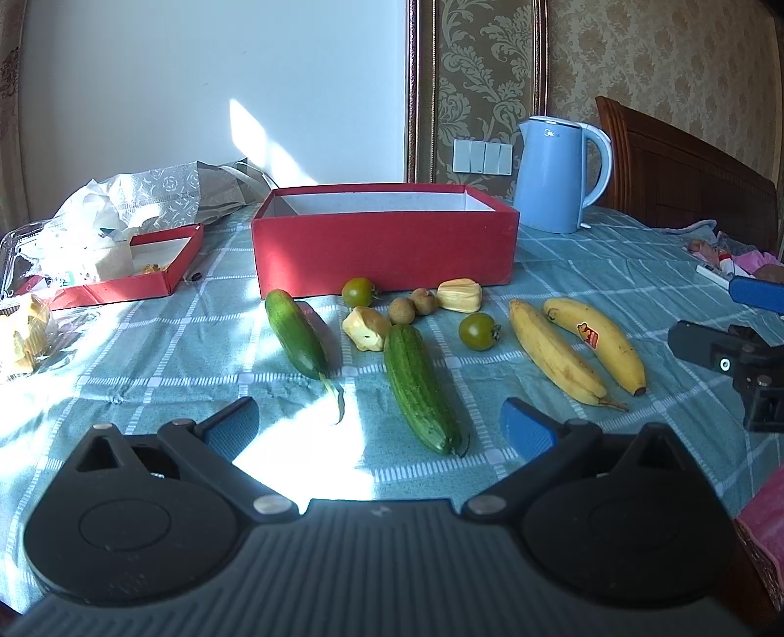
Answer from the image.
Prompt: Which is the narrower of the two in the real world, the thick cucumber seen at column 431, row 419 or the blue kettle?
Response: thick cucumber

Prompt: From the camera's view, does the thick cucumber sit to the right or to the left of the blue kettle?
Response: left

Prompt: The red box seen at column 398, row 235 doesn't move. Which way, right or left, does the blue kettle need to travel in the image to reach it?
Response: left

